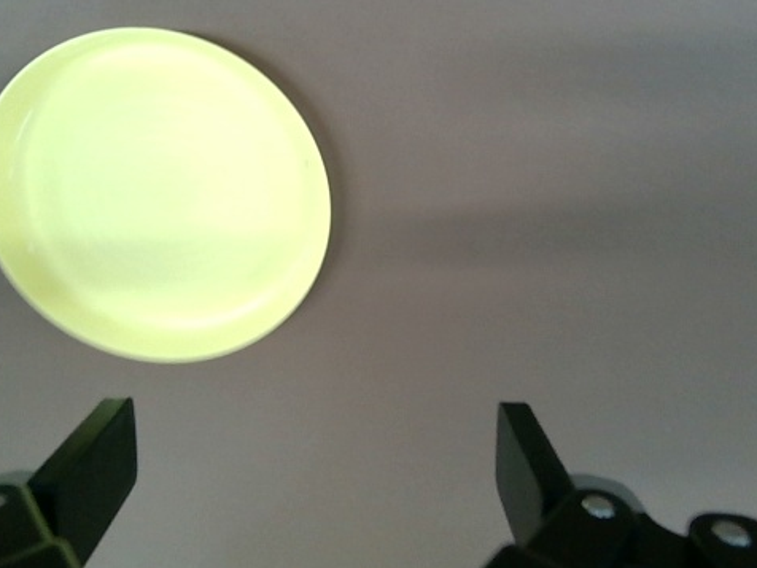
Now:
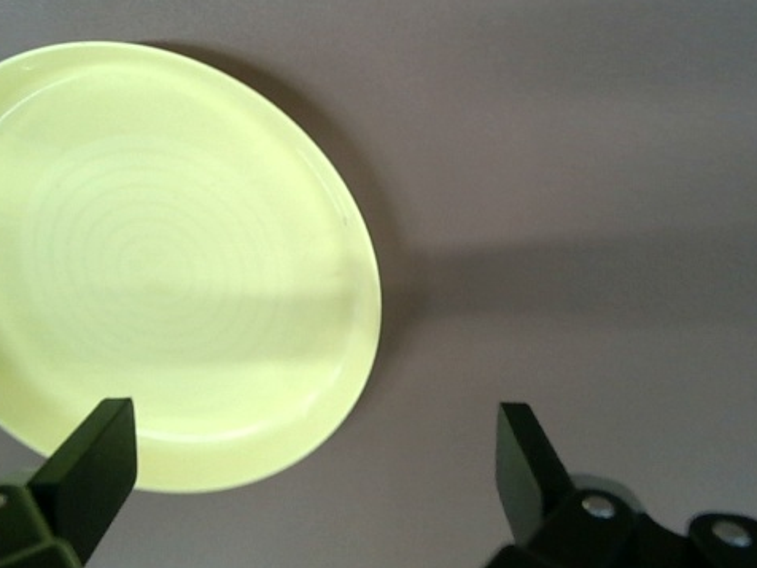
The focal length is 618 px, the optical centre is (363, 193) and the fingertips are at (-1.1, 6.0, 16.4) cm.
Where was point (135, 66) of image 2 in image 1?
[170, 46]
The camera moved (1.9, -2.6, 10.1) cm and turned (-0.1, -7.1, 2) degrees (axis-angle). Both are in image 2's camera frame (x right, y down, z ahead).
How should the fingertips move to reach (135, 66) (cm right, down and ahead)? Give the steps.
Same point in image 1: (170, 46)
Lens distortion: small
With the camera's turn undone = (170, 46) rotated by (0.1, 7.1, -2) degrees = (246, 55)
Disparity in x = 246 − 135 = 111 px
Pixels from centre = 246 − 363 = -117 px
Depth = (focal length × move right − pixels from centre × move ahead) ÷ disparity = (618 × 1.9 − (-117) × 10.1) ÷ 111 = (1174.2 − (-1181.7)) ÷ 111 = 2355.9 ÷ 111 = 21.2 cm
Right of the camera = (x − centre x) × depth ÷ focal length = (135 − 363) × 21.2 ÷ 618 = -7.8 cm
Down from the camera = (y − centre y) × depth ÷ focal length = (66 − 193) × 21.2 ÷ 618 = -4.4 cm
From the fingertips = (right, down, depth) − fingertips = (-7.8, -4.4, 21.2) − (-1.1, 6.0, 16.4) = (-6.7, -10.4, 4.8) cm
Between the fingers? no
